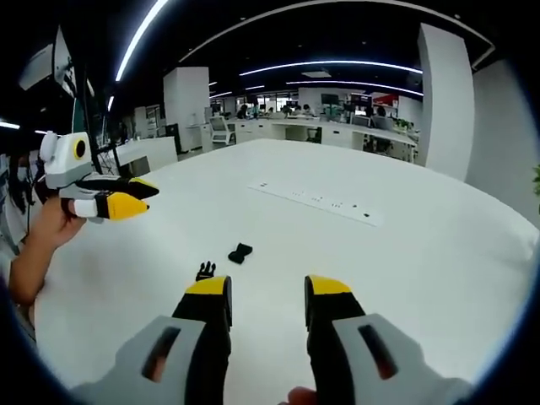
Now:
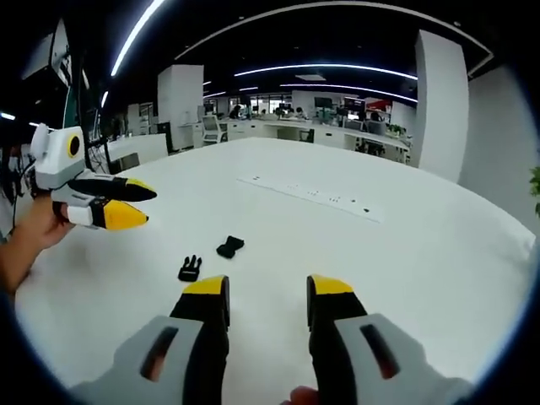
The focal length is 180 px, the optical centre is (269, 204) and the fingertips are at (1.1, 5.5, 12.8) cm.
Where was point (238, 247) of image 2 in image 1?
[247, 253]
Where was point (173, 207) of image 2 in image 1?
[182, 213]
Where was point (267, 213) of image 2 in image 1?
[274, 220]
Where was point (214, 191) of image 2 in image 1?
[224, 199]
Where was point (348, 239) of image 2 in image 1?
[347, 244]
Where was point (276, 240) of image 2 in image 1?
[281, 246]
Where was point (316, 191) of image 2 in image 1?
[321, 197]
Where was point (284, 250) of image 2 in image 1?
[289, 255]
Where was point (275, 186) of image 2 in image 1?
[281, 192]
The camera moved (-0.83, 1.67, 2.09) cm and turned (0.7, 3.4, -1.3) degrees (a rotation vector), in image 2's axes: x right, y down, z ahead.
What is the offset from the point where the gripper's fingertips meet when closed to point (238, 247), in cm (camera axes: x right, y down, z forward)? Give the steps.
Match in image 1: (247, 253)
Lens distortion: small
Without the rotation = (247, 253) rotated by (-0.7, -3.4, 1.3) degrees = (235, 255)
Disparity in y = 255 − 247 = 8 px, too small to triangulate
Depth ≈ 20.6 cm
Right of the camera ≈ -3.6 cm
Down from the camera ≈ 5.1 cm
Offset = (right, down, depth) − fingertips = (-3.6, 5.1, 20.6) − (1.1, 5.5, 12.8) = (-4.7, -0.4, 7.8) cm
Between the fingers? no
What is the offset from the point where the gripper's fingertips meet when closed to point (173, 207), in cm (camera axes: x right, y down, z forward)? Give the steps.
Match in image 1: (182, 213)
Lens distortion: small
Without the rotation = (182, 213) rotated by (-0.7, -3.4, 1.3) degrees = (168, 213)
Disparity in y = 213 − 207 = 6 px, too small to triangulate
Depth ≈ 29.2 cm
Right of the camera ≈ -17.2 cm
Down from the camera ≈ 0.5 cm
Offset = (right, down, depth) − fingertips = (-17.2, 0.5, 29.2) − (1.1, 5.5, 12.8) = (-18.3, -5.0, 16.4) cm
Between the fingers? no
